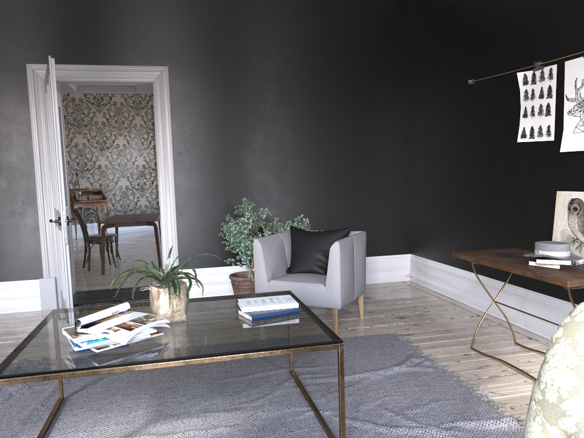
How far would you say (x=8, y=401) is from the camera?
3048mm

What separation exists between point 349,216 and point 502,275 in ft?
6.60

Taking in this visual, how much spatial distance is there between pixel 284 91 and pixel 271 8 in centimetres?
90

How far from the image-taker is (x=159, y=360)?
6.85 feet

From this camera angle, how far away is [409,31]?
596cm

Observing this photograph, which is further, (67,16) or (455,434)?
(67,16)

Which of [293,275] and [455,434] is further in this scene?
[293,275]

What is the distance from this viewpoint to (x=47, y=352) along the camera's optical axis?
7.32 feet

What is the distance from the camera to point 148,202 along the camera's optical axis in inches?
554

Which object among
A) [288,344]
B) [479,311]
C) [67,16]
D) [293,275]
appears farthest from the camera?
[67,16]

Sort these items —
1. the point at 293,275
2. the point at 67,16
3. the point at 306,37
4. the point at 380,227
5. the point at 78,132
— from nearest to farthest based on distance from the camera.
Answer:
the point at 293,275, the point at 67,16, the point at 306,37, the point at 380,227, the point at 78,132

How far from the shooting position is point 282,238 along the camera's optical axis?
4.57m

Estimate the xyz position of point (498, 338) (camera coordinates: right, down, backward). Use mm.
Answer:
(1614, 856, -3958)

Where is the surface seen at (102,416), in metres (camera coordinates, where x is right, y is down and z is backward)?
(-1.06, 1.05, -2.83)

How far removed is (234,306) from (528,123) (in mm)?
2803

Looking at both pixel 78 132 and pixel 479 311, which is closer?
pixel 479 311

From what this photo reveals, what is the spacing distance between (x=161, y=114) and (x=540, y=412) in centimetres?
492

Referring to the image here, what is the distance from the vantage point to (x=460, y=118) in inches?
197

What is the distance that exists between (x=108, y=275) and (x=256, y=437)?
5.34m

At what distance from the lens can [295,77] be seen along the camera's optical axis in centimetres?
573

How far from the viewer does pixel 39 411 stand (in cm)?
291

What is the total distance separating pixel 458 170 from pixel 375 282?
5.74ft

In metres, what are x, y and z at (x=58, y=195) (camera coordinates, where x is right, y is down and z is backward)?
(-2.04, -0.29, -4.41)
